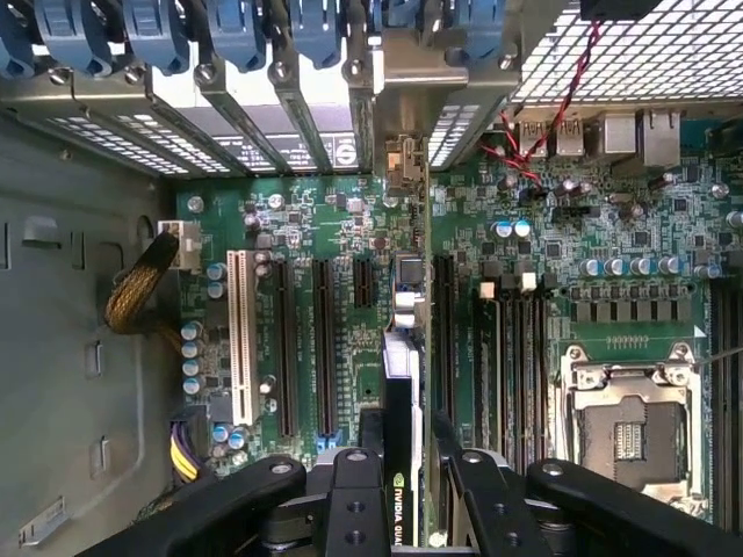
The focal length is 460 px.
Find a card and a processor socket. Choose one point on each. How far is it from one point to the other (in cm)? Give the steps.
Card: at (401, 370), depth: about 14.5 cm
Processor socket: at (628, 425), depth: about 23.6 cm
Difference across the image: about 13.2 cm
Depth difference = 23.6 - 14.5 = 9.1 cm
Distance = sqrt(difference across the image^2 + depth difference^2) = sqrt(13.2^2 + 9.1^2) = 16.0 cm
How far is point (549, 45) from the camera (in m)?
0.141
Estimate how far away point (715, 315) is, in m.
0.233
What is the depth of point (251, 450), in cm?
23.7
